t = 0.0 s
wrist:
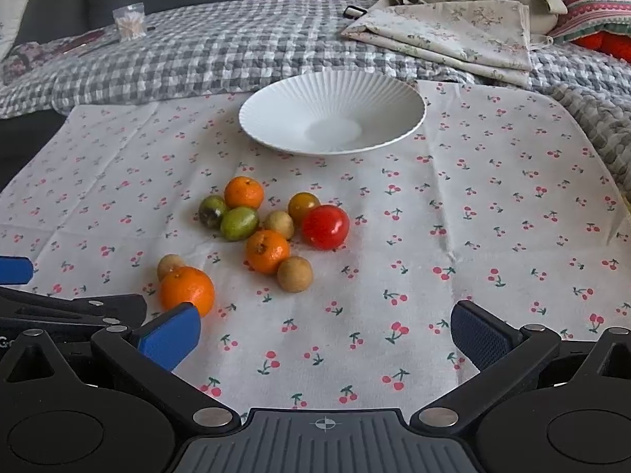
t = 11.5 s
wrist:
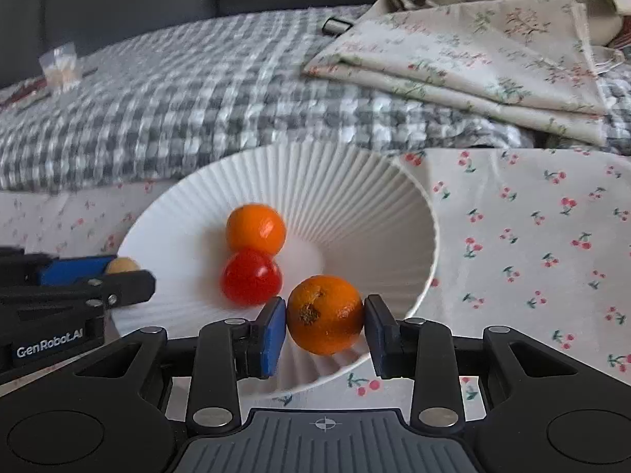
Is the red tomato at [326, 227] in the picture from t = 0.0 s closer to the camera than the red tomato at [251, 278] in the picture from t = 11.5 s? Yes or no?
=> No.
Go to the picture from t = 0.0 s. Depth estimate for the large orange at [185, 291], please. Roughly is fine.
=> 253 mm.
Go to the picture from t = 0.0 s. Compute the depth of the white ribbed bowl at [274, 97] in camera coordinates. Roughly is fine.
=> 480 mm.
